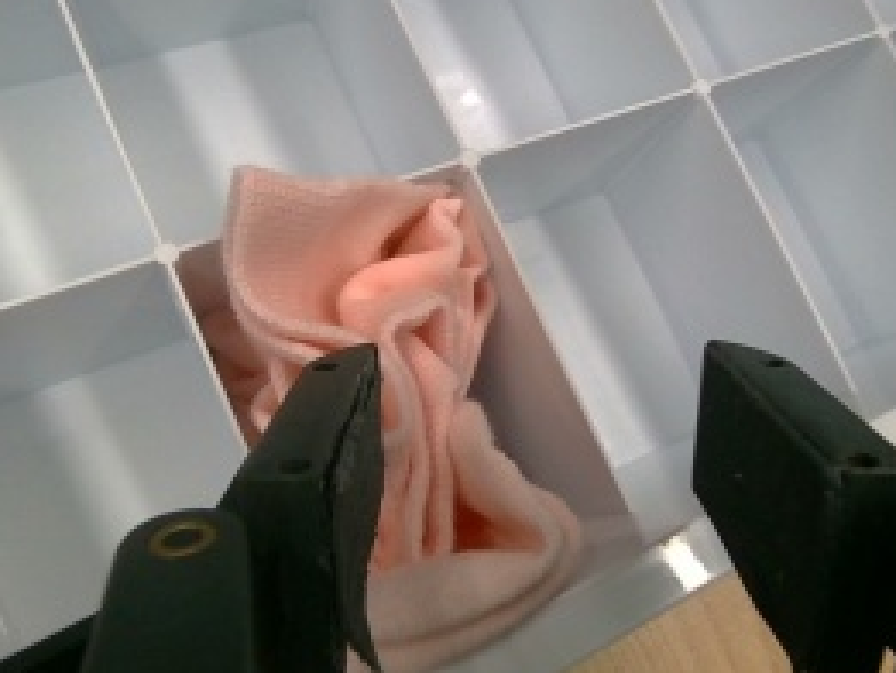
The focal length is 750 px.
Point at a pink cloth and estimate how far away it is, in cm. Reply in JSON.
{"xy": [355, 266], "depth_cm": 14.4}
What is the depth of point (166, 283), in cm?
13.7
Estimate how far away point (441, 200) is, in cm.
14.9
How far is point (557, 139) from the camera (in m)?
0.158
